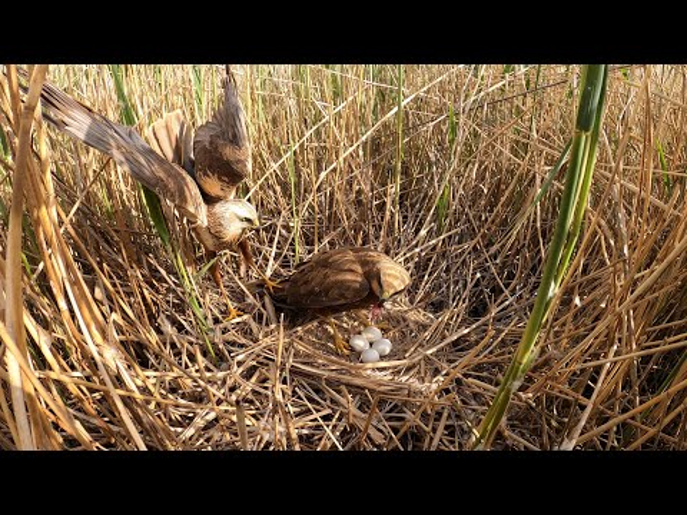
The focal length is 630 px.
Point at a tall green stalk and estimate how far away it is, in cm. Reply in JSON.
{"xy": [557, 242], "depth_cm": 70.3}
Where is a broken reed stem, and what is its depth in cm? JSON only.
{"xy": [16, 262], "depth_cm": 71.3}
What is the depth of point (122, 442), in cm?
99.4
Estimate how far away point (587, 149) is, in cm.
69.1
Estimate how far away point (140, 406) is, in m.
1.015
